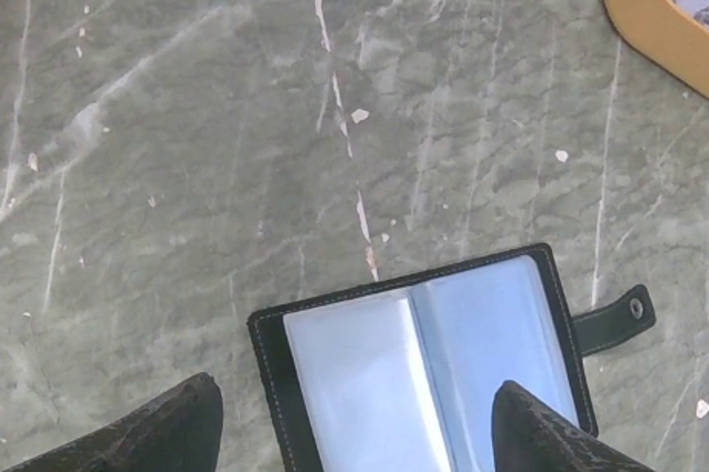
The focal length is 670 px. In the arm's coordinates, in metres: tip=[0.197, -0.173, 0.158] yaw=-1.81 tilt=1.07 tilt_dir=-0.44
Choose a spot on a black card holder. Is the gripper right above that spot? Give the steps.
Black card holder: at (617, 322)
Spot straight below the gripper: (249, 397)
Error right in the picture ≈ 0.190 m
Error up in the picture ≈ 0.043 m
Picture right, in the arm's axes = (cos(yaw), sin(yaw)) = (cos(-1.81), sin(-1.81)) = (-0.237, -0.972)
Picture up, in the arm's axes = (-sin(yaw), cos(yaw)) = (0.972, -0.237)
Move = error right · picture right + error up · picture up = 0.190 · (-0.237, -0.972) + 0.043 · (0.972, -0.237) = (-0.003, -0.195) m
New position = tip + move = (0.197, -0.173) + (-0.003, -0.195) = (0.194, -0.368) m
Length of the move = √((-0.003)² + (-0.195)²) = 0.195 m
Lined up (within 0.02 m)? 0.195 ≥ 0.02, so no
